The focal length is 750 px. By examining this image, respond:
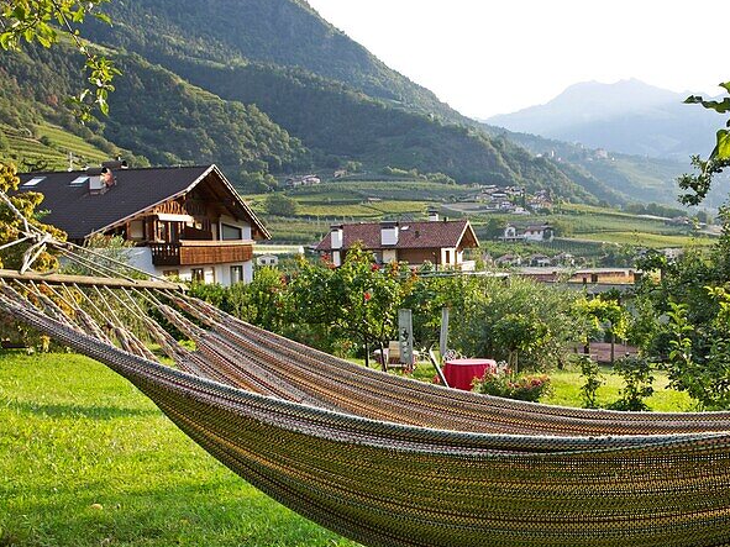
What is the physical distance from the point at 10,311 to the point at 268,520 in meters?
1.25

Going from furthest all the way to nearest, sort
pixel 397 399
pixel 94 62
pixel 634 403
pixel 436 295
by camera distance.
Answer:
pixel 436 295, pixel 634 403, pixel 94 62, pixel 397 399

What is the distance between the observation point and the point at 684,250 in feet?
26.8

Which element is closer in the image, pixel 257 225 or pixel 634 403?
pixel 634 403

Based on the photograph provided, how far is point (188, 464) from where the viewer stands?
3.74m

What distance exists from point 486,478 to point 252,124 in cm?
5986

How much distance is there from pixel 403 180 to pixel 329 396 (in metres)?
56.7

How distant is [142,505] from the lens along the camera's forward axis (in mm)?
2962

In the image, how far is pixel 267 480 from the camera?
1664 mm

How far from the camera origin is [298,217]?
1782 inches

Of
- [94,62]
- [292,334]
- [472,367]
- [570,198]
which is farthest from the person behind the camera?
[570,198]

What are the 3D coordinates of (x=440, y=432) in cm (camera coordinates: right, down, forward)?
(13, 27, 127)

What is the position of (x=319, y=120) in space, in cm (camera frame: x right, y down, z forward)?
(-362, -1299, 6563)

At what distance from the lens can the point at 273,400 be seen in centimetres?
155

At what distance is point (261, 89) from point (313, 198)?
759 inches

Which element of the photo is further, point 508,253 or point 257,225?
point 508,253

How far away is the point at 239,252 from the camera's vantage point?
20.6 metres

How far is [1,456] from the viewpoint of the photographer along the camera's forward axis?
3.67 m

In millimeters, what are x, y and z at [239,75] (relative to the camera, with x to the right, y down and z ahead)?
(-10407, -16808, 67077)

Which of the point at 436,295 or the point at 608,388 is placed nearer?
the point at 608,388

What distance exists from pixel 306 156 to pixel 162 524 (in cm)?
6005

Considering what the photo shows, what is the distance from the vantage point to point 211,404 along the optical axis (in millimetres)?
1611

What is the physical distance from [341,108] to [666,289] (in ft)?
202
